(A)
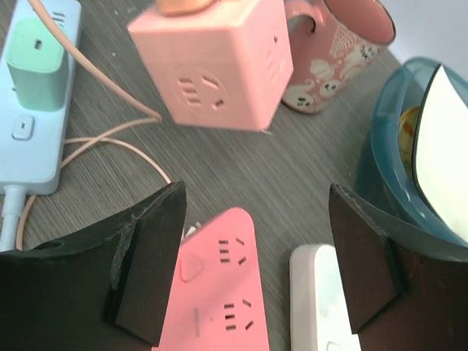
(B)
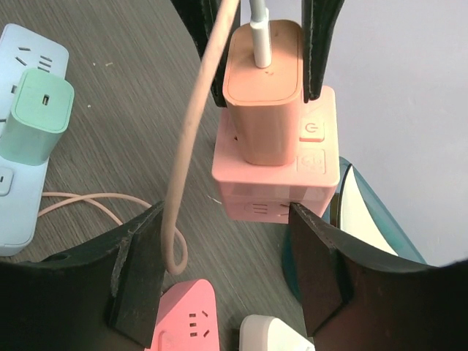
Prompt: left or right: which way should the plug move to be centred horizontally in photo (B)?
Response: right

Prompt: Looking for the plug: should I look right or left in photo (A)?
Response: left

